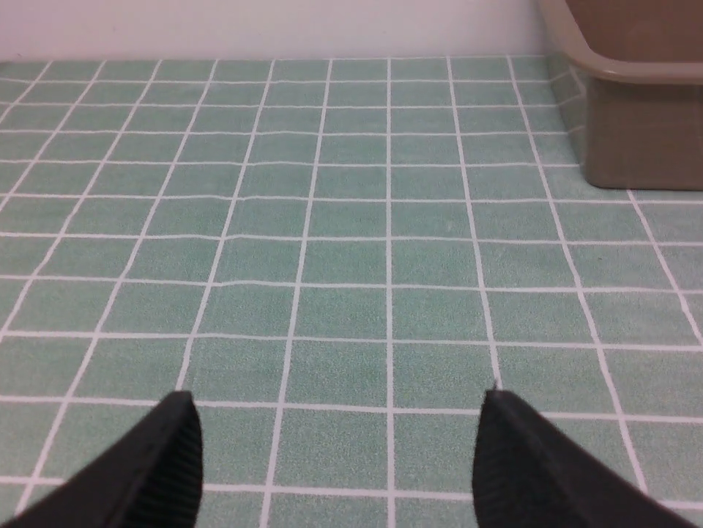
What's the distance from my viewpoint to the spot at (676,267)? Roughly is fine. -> About 36 cm.
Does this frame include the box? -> Yes
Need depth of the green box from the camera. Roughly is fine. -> I can't answer that: there isn't a green box in the photo.
